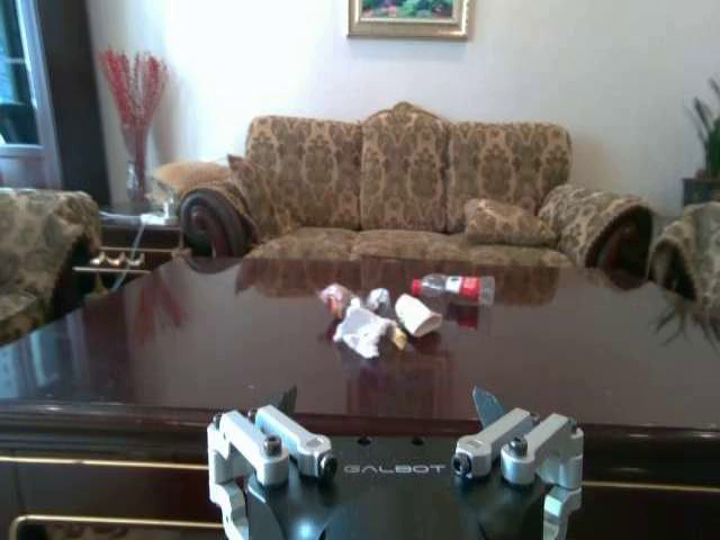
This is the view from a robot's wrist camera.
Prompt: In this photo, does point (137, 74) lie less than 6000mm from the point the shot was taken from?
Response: yep

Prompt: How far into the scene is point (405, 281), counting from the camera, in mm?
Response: 1187mm

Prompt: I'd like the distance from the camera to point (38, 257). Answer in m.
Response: 1.301m

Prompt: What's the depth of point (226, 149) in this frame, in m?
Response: 2.671m

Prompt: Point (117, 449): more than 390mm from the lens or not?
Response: yep

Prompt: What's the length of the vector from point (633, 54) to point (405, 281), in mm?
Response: 2358mm

